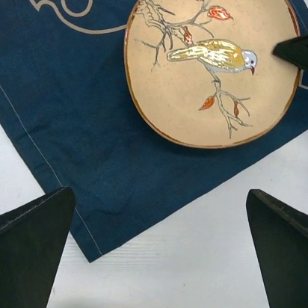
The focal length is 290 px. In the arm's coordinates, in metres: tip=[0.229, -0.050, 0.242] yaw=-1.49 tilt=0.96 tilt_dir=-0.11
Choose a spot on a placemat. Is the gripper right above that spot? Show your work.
Placemat: pixel (62, 119)
Where the gripper would land: (119, 181)
Error right in the image ≈ -0.068 m
Error up in the image ≈ 0.076 m
Image right, in the arm's axes = (cos(yaw), sin(yaw)) = (cos(-1.49), sin(-1.49)) = (0.081, -0.997)
Image up, in the arm's axes = (-sin(yaw), cos(yaw)) = (0.997, 0.081)
Move = error right × image right + error up × image up = -0.068 × (0.081, -0.997) + 0.076 × (0.997, 0.081) = (0.070, 0.074) m
New position = tip + move = (0.229, -0.050) + (0.070, 0.074) = (0.299, 0.024) m
Length of the move = √(0.070² + 0.074²) = 0.102 m
Lined up (within 0.02 m)? 0.102 ≥ 0.02, so no
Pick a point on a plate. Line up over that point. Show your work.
Plate: pixel (211, 59)
Where the gripper would land: (119, 181)
Error right in the image ≈ 0.091 m
Error up in the image ≈ 0.136 m
Image right, in the arm's axes = (cos(yaw), sin(yaw)) = (cos(-1.49), sin(-1.49)) = (0.081, -0.997)
Image up, in the arm's axes = (-sin(yaw), cos(yaw)) = (0.997, 0.081)
Move = error right × image right + error up × image up = 0.091 × (0.081, -0.997) + 0.136 × (0.997, 0.081) = (0.143, -0.080) m
New position = tip + move = (0.229, -0.050) + (0.143, -0.080) = (0.372, -0.130) m
Length of the move = √(0.143² + (-0.080)²) = 0.164 m
Lined up already (within 0.02 m)? 0.164 ≥ 0.02, so no
